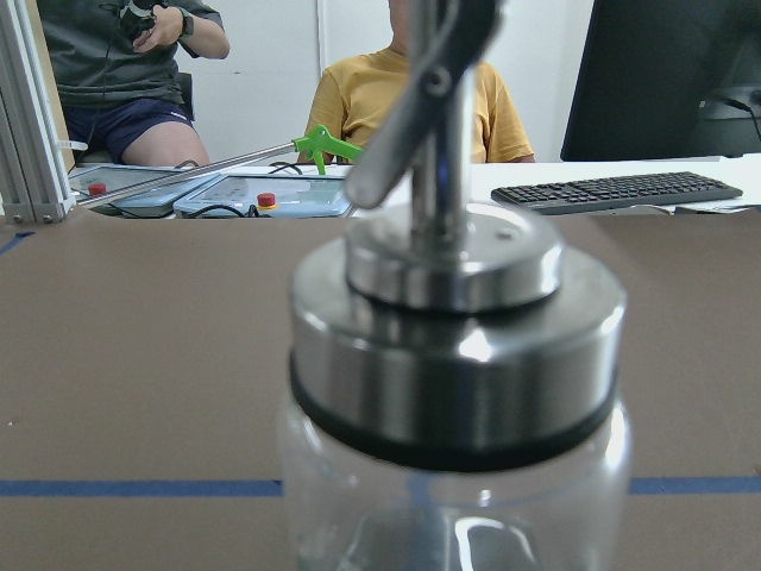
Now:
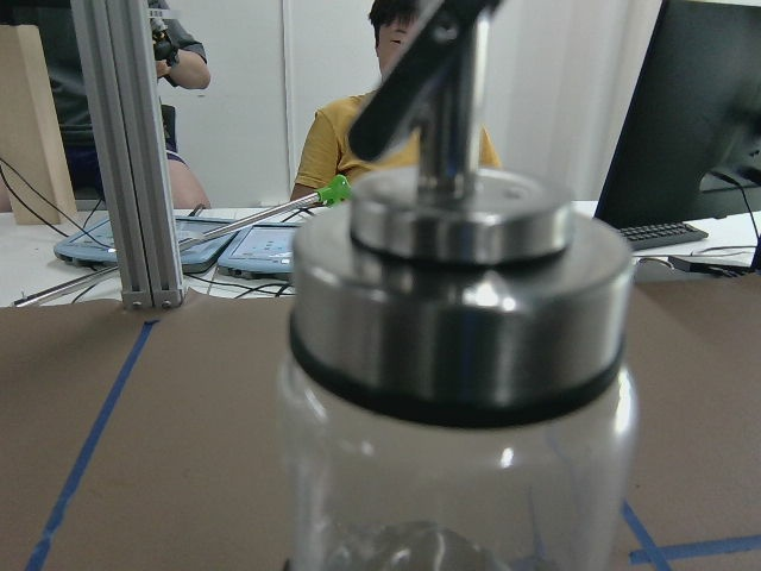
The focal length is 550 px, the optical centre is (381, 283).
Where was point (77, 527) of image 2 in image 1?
out of view
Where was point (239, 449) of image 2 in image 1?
[14, 344]
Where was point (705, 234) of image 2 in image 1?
[738, 192]
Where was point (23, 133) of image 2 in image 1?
hidden
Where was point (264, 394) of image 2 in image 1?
[85, 298]
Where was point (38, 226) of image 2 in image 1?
hidden
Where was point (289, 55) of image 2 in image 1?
[324, 29]
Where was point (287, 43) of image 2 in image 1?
[322, 16]
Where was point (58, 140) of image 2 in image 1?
[54, 95]
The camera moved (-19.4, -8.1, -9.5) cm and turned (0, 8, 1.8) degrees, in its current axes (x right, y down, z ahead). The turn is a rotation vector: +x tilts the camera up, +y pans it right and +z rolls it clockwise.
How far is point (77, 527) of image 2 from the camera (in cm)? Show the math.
Match in image 1: out of view, so can't triangulate
Estimated depth ~ 36.9 cm
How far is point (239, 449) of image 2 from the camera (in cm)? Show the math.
Match in image 1: (14, 344)
Lens distortion: small
Without the rotation = (14, 344) rotated by (0, -8, -1.8) degrees = (-107, 365)
Shift in x = -107 - 239 = -346 px
Pixels from centre = -107 - 381 = -488 px
Depth = (focal length * move right - pixels from centre * move ahead) / shift = (550 * (-19.4) - (-488) * (-9.5)) / (-346) = (-10670 - 4636) / (-346) = -15306 / (-346) = 44.2 cm
